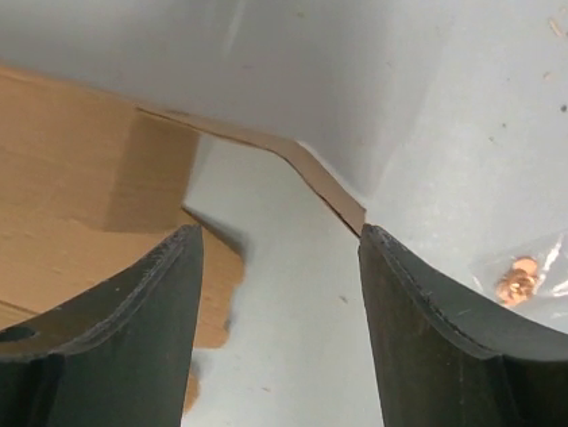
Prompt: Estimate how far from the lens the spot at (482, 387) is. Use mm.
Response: Somewhere near 57mm.

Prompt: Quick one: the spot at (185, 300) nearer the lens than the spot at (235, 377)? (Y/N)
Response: Y.

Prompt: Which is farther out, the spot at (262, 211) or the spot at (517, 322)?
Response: Farther: the spot at (262, 211)

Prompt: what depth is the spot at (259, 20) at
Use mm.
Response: The depth is 269mm.

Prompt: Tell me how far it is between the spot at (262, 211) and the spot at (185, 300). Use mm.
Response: roughly 171mm

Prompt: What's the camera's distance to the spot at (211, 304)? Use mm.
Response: I'd estimate 305mm.

